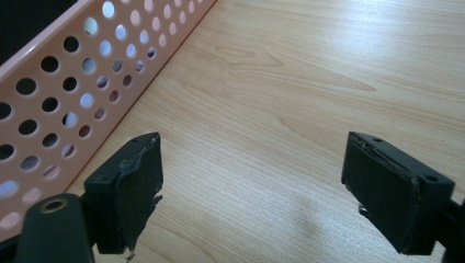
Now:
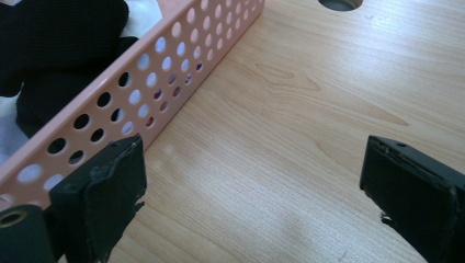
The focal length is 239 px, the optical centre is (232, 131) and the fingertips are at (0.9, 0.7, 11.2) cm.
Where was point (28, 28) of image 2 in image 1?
out of view
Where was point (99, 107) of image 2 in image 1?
[22, 95]
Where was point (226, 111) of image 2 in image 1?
[184, 96]
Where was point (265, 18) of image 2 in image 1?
[224, 1]
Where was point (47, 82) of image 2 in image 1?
out of view
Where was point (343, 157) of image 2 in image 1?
[308, 129]
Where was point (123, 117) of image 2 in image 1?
[60, 108]
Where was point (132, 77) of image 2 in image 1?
[59, 62]
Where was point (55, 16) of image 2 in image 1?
out of view
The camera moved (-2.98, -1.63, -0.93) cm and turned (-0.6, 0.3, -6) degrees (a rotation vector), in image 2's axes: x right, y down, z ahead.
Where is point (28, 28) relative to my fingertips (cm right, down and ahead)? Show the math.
Match in image 1: out of view, so can't triangulate
Estimated depth ≈ 17.1 cm
Right of the camera = (x - centre x) · depth / focal length = (28 - 232) · 17.1 / 239 = -14.6 cm
Down from the camera = (y - centre y) · depth / focal length = (28 - 131) · 17.1 / 239 = -7.4 cm
Offset = (right, down, depth) - fingertips = (-14.6, -7.4, 17.1) - (0.9, 0.7, 11.2) = (-15.5, -8.1, 5.9) cm
Between the fingers? no
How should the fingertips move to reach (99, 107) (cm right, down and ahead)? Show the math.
Match in image 1: (22, 95)
Lens distortion: small
With the camera's turn undone = (22, 95) rotated by (0.6, -0.3, 6) degrees = (24, 70)
Parallax in x = 24 - 99 = -75 px
Pixels from centre = 24 - 232 = -208 px
Depth = (focal length · move right - pixels from centre · move ahead) / parallax = (239 · (-2.98) - (-208) · (-0.93)) / (-75) = (-712.22 - 193.44) / (-75) = -905.66 / (-75) = 12.1 cm
Right of the camera = (x - centre x) · depth / focal length = (99 - 232) · 12.1 / 239 = -6.7 cm
Down from the camera = (y - centre y) · depth / focal length = (107 - 131) · 12.1 / 239 = -1.2 cm
Offset = (right, down, depth) - fingertips = (-6.7, -1.2, 12.1) - (0.9, 0.7, 11.2) = (-7.6, -1.9, 0.9) cm
Between the fingers? no
